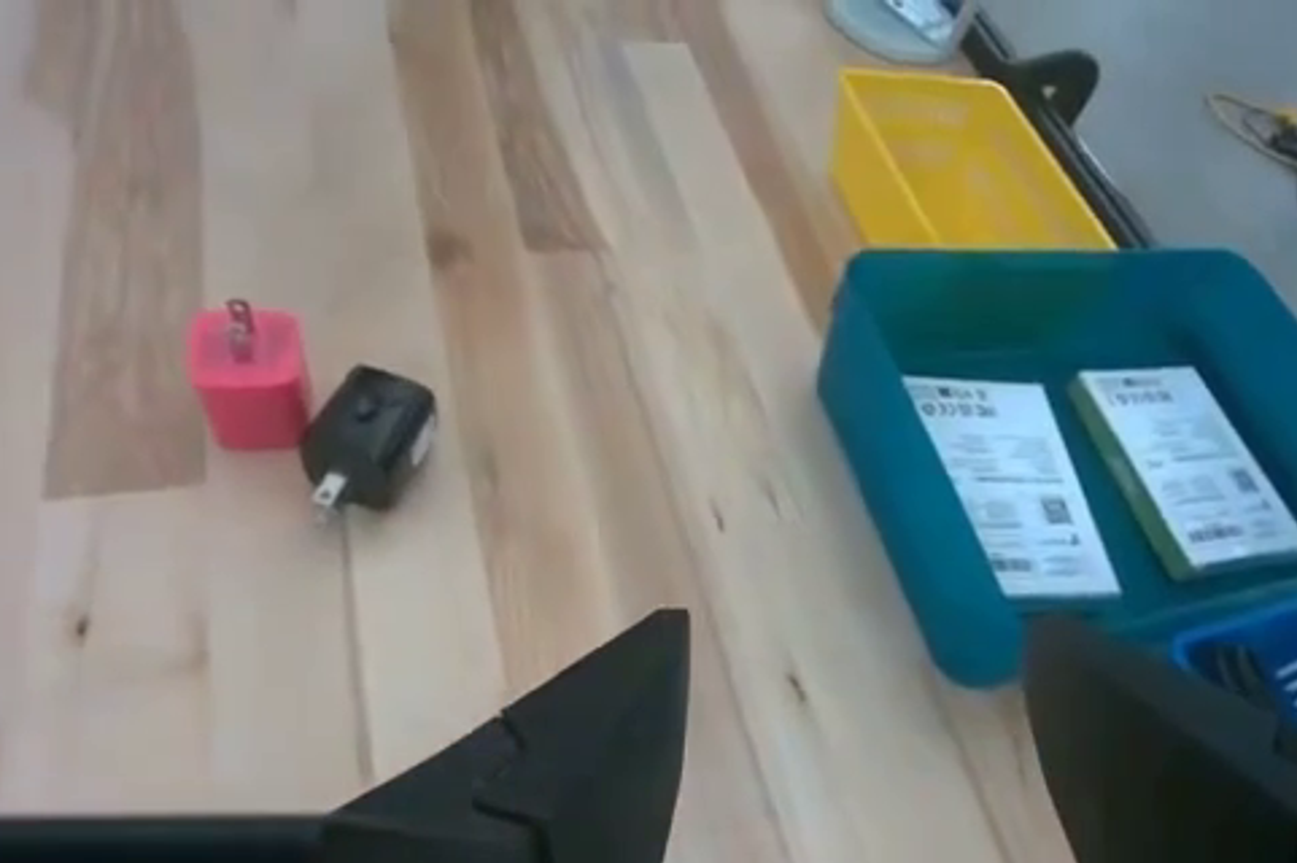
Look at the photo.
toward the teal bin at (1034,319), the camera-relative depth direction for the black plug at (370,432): farther
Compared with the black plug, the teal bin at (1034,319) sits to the right in the photo.
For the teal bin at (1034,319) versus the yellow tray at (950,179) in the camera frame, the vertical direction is down.
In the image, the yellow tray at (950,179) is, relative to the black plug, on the right.
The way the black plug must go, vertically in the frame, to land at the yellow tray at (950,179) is up.
